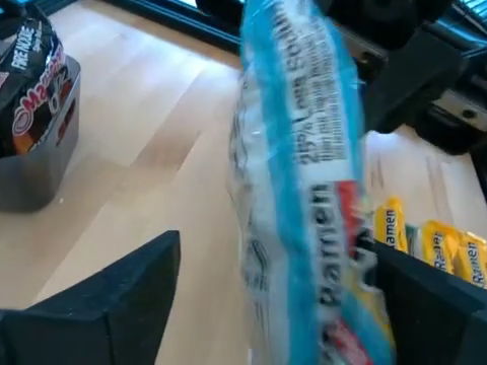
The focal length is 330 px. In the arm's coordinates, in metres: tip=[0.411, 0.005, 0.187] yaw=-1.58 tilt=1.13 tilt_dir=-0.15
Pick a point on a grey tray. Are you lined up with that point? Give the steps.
Grey tray: at (16, 186)
Spot straight below the gripper: (260, 243)
Error right in the image: about -0.147 m
Error up in the image: about 0.118 m
Image right, in the arm's axes = (cos(yaw), sin(yaw)) = (cos(-1.58), sin(-1.58)) = (-0.009, -1.000)
Image up, in the arm's axes = (-sin(yaw), cos(yaw)) = (1.000, -0.009)
Move = error right * image right + error up * image up = -0.147 * (-0.009, -1.000) + 0.118 * (1.000, -0.009) = (0.119, 0.146) m
Goal = tip + move = (0.411, 0.005) + (0.119, 0.146) = (0.530, 0.151) m
Length of the move = sqrt(0.119^2 + 0.146^2) = 0.188 m
Lined up (within 0.02 m)? 0.188 >= 0.02, so no
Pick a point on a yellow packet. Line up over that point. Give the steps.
Yellow packet: at (437, 239)
Spot straight below the gripper: (260, 243)
Error right in the image: about 0.171 m
Error up in the image: about 0.079 m
Image right, in the arm's axes = (cos(yaw), sin(yaw)) = (cos(-1.58), sin(-1.58)) = (-0.009, -1.000)
Image up, in the arm's axes = (-sin(yaw), cos(yaw)) = (1.000, -0.009)
Move = error right * image right + error up * image up = 0.171 * (-0.009, -1.000) + 0.079 * (1.000, -0.009) = (0.077, -0.172) m
Goal = tip + move = (0.411, 0.005) + (0.077, -0.172) = (0.488, -0.167) m
Length of the move = sqrt(0.077^2 + (-0.172)^2) = 0.188 m
Lined up before moving (within 0.02 m)? 0.188 >= 0.02, so no
